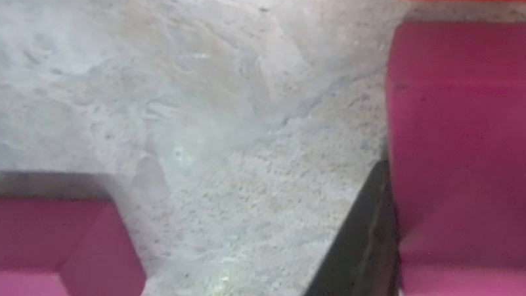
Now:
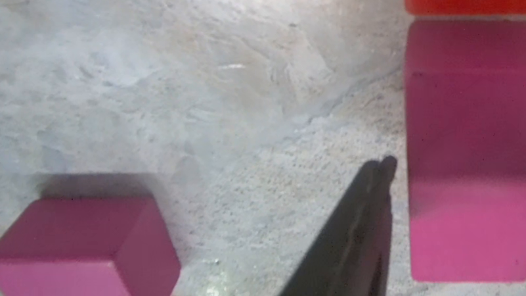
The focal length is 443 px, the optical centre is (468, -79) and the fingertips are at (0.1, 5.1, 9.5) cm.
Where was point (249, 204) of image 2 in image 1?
[219, 213]
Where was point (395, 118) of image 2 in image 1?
[382, 122]
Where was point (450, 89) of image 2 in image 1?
[441, 101]
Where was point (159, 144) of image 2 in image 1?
[117, 142]
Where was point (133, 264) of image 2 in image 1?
[84, 277]
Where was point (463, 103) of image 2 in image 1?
[455, 111]
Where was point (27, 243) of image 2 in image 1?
out of view
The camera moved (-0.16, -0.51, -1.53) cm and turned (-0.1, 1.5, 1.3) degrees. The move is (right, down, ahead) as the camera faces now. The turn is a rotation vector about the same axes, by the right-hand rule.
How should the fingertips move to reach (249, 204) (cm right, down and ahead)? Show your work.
Match in image 1: (219, 213)
Lens distortion: small
Without the rotation = (219, 213) rotated by (0.1, -1.5, -1.3) degrees = (211, 222)
Disparity in x = 211 - 249 = -38 px
Pixels from centre = 211 - 468 = -257 px
Depth = (focal length * move right - pixels from centre * move ahead) / disparity = (443 * (-0.16) - (-257) * (-1.53)) / (-38) = (-70.88 - 393.21) / (-38) = -464.09 / (-38) = 12.2 cm
Right of the camera ≈ -6.0 cm
Down from the camera ≈ 7.3 cm
From the fingertips = (right, down, depth) - fingertips = (-6.0, 7.3, 12.2) - (0.1, 5.1, 9.5) = (-6.1, 2.2, 2.7) cm
Between the fingers? no
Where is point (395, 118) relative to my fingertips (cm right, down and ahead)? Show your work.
Match in image 1: (382, 122)
Lens distortion: small
Without the rotation = (382, 122) rotated by (0.1, -1.5, -1.3) degrees = (375, 124)
Disparity in x = 375 - 395 = -20 px
Pixels from centre = 375 - 468 = -93 px
Depth = (focal length * move right - pixels from centre * move ahead) / disparity = (443 * (-0.16) - (-93) * (-1.53)) / (-20) = (-70.88 - 142.29) / (-20) = -213.17 / (-20) = 10.7 cm
Right of the camera ≈ -1.8 cm
Down from the camera ≈ 4.4 cm
From the fingertips = (right, down, depth) - fingertips = (-1.8, 4.4, 10.7) - (0.1, 5.1, 9.5) = (-1.9, -0.7, 1.2) cm
Between the fingers? maybe
